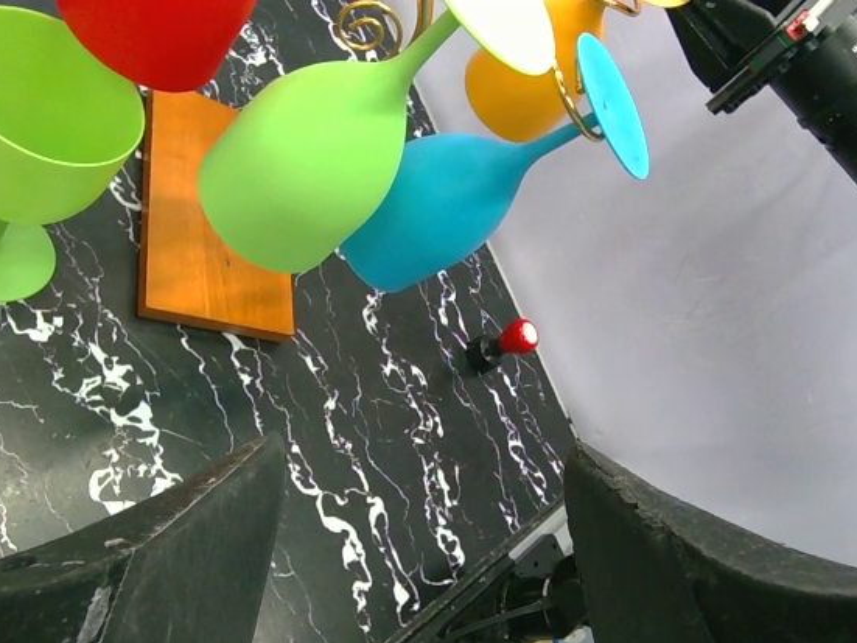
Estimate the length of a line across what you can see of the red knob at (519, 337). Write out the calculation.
Actual span ≈ 4.1 cm
Edge pixels: (500, 337), (538, 337)
Span in the image = 538 - 500 = 38 px
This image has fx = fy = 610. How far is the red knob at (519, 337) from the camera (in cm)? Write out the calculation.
Distance = focal length * actual span / span in the image = 610 * 4.1 / 38 = 65.8 cm
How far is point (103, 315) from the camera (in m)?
0.43
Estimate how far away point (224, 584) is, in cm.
10.8
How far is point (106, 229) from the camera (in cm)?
44.9
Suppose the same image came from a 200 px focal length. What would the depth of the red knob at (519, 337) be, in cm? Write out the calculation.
Distance = focal length * actual span / span in the image = 200 * 4.1 / 38 = 21.6 cm
